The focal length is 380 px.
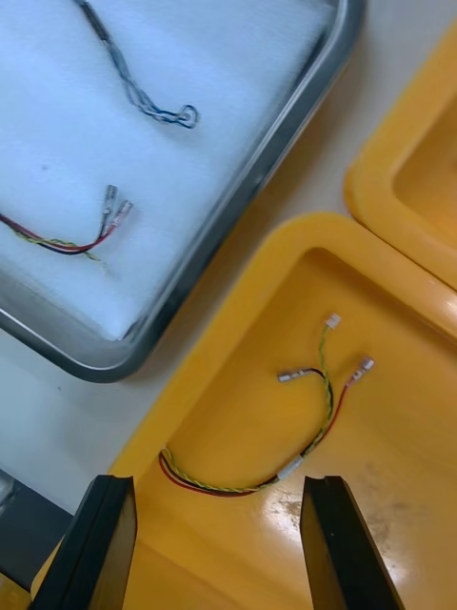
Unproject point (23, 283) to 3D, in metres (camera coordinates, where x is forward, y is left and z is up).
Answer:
(0.247, 0.130, 0.014)

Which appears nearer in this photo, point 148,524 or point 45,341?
point 45,341

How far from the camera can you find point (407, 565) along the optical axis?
0.888ft

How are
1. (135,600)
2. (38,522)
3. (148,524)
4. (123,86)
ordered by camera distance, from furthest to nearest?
(38,522)
(148,524)
(135,600)
(123,86)

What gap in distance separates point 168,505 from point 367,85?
306 mm

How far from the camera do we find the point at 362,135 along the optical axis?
0.664ft

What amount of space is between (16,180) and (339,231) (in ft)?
0.641

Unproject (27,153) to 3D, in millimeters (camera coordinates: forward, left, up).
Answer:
(224, 116, 91)

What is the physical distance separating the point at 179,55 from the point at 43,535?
37.3 cm

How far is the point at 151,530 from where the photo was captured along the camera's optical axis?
294mm

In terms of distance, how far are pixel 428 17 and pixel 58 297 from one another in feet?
0.847

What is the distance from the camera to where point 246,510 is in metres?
0.276

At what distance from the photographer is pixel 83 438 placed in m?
0.287

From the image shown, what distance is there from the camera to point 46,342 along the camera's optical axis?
0.747ft

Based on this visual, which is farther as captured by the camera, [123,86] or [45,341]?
[45,341]

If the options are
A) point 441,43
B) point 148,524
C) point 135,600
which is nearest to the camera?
point 441,43

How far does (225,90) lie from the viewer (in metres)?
0.199

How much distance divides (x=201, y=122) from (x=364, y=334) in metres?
0.155

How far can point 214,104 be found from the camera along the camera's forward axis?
0.661 feet

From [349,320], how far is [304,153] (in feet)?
0.331

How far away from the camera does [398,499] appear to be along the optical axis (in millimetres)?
257

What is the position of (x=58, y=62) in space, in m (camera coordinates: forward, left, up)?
(0.207, 0.090, 0.135)

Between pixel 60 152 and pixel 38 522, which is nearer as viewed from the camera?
pixel 60 152
